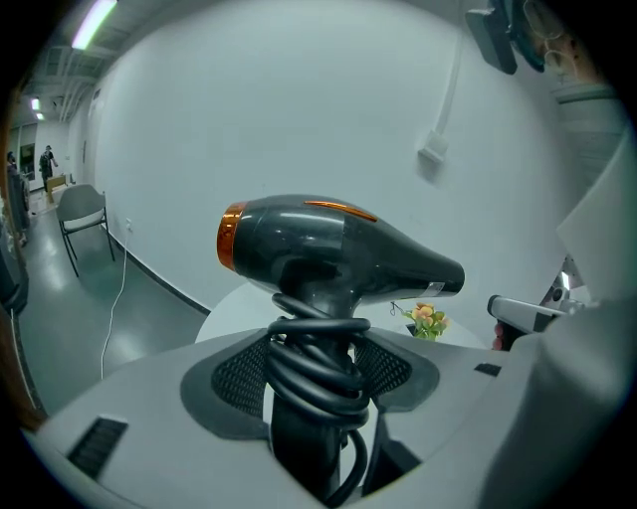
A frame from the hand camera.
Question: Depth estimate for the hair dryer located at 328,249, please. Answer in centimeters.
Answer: 8.8

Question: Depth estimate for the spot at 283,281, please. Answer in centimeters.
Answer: 9.4

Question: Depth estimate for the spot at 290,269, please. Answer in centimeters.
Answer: 9.0

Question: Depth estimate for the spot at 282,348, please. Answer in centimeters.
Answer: 7.5

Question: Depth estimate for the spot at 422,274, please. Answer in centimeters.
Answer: 9.8

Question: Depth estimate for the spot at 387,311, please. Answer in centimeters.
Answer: 48.8

